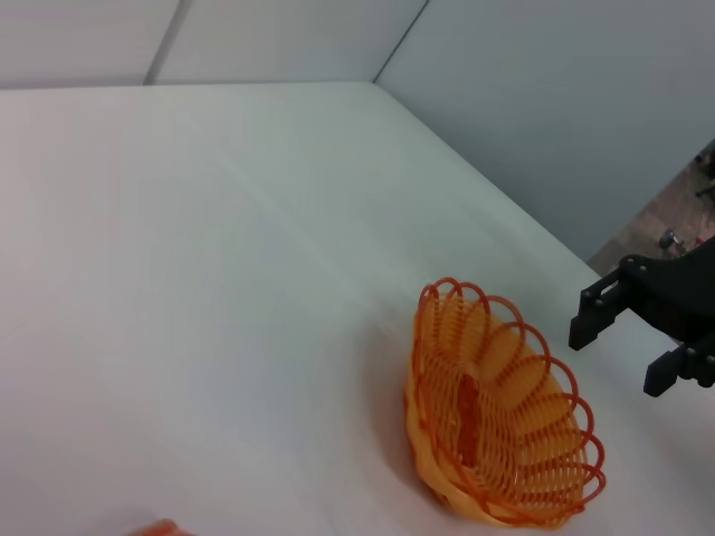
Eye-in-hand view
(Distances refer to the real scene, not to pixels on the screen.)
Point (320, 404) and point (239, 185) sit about 185 mm from each other.
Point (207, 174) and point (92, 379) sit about 204 mm from each other.
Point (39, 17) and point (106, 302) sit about 186 mm from each other.
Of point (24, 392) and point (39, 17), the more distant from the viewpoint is point (39, 17).
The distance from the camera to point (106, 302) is 328 mm.
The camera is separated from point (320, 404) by 359 mm.
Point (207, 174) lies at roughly 462 mm from the camera.
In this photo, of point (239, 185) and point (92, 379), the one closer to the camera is point (92, 379).
